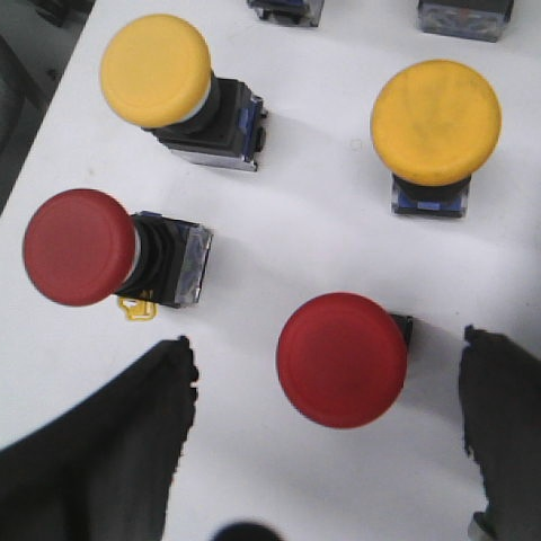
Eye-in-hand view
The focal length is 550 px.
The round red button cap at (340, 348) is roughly 3.7 centimetres across.
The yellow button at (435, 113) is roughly 3.8 centimetres across.
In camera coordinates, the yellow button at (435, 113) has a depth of 16.3 centimetres.
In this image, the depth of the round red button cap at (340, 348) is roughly 15.9 centimetres.
